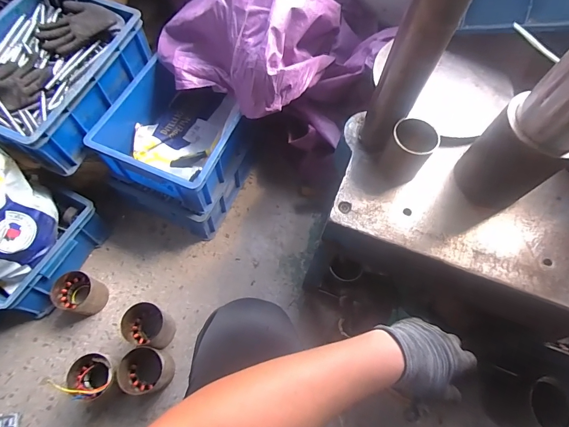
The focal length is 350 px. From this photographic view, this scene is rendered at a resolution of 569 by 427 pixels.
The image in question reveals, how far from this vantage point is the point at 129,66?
0.844m

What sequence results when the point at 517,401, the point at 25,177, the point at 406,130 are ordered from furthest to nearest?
the point at 517,401 > the point at 25,177 > the point at 406,130

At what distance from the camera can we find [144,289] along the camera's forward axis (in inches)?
37.10

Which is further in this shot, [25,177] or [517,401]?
[517,401]

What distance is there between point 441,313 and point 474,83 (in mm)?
534

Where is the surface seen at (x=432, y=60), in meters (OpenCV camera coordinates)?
(0.190, -0.196, 0.447)

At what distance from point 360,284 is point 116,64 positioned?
2.546 feet

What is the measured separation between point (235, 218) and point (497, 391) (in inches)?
31.57

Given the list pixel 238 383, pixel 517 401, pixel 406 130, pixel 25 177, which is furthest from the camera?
pixel 517 401

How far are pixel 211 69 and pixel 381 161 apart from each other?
1.601ft

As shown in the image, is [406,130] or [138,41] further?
[138,41]

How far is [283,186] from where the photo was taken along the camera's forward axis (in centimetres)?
118.0

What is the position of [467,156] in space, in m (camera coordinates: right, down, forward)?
(0.303, -0.095, 0.575)

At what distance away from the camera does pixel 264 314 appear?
48.2 centimetres

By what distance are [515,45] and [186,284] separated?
97.4 centimetres

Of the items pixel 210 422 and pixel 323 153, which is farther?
pixel 323 153

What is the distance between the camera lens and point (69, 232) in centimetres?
84.6

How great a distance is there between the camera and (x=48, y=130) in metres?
0.702

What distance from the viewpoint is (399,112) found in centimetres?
53.3

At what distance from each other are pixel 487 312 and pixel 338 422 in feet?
1.443

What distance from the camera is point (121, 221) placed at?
0.990 metres

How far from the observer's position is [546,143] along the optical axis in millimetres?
454

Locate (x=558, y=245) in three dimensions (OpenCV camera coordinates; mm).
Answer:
(438, 51, 558)
